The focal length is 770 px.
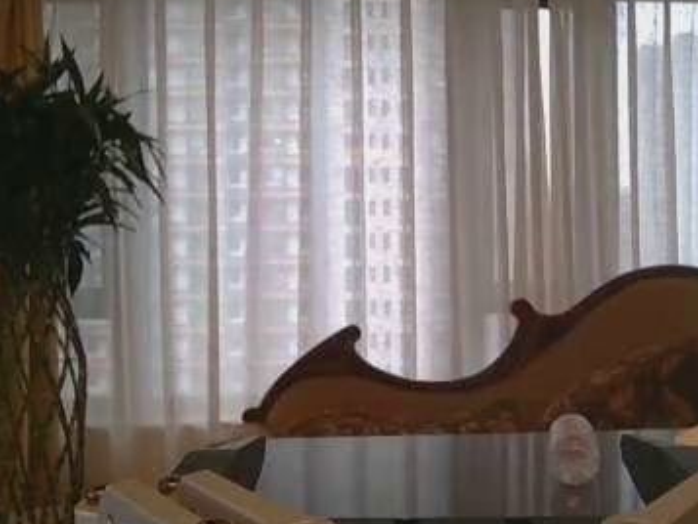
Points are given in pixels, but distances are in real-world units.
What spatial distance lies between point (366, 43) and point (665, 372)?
170.8 cm

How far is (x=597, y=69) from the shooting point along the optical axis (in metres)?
3.099

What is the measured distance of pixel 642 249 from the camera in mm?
3084

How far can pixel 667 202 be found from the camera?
308.8 centimetres

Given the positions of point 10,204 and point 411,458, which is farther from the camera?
point 10,204

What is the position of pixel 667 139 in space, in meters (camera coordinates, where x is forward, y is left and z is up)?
(3.097, -1.318, 0.506)

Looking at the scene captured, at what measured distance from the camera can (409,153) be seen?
3.066 meters

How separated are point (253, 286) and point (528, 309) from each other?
112.2 centimetres

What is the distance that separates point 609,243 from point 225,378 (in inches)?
64.39

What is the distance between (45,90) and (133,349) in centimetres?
118.1

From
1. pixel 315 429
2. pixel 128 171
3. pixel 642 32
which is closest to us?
pixel 315 429

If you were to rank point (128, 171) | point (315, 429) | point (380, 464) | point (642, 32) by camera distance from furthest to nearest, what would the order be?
point (642, 32), point (128, 171), point (315, 429), point (380, 464)

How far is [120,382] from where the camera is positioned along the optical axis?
10.076 ft

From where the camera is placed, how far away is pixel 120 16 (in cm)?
307.4

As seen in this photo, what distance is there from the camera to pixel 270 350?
120.33 inches

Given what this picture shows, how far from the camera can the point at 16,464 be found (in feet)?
7.607

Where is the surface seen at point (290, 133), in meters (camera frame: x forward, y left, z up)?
(3.064, 0.225, 0.503)

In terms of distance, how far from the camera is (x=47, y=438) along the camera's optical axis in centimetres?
243.5

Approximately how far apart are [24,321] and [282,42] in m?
1.457

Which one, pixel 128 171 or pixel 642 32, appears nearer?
pixel 128 171

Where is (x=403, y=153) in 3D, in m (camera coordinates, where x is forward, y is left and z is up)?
(3.068, -0.222, 0.431)

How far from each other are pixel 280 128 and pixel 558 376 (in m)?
1.448

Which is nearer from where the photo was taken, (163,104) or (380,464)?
(380,464)
